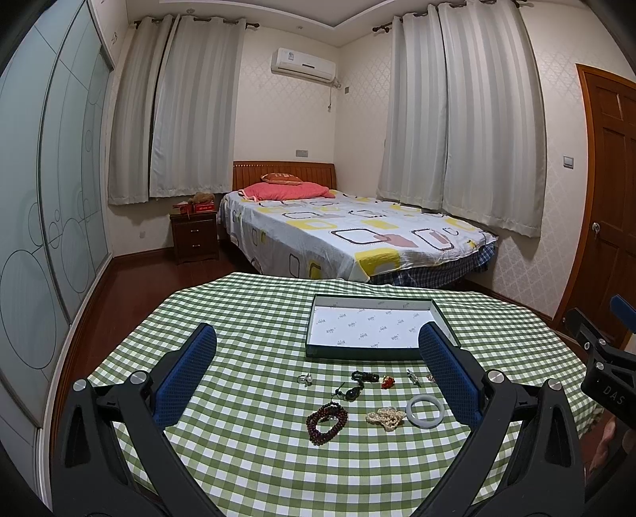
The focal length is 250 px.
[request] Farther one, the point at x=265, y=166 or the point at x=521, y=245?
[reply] It would be the point at x=265, y=166.
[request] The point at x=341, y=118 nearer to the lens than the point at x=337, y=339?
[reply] No.
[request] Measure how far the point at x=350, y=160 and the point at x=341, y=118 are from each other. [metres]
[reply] About 0.64 meters, straight-line.
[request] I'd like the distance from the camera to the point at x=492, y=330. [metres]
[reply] 0.53 meters or so.
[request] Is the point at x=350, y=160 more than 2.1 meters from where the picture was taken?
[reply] Yes.
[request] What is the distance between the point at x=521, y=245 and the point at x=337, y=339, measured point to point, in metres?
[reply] ~1.76 meters
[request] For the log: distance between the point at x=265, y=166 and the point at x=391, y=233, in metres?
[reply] It comes to 1.97 meters.
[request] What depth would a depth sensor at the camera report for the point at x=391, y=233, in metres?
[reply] Roughly 1.23 meters from the viewpoint.
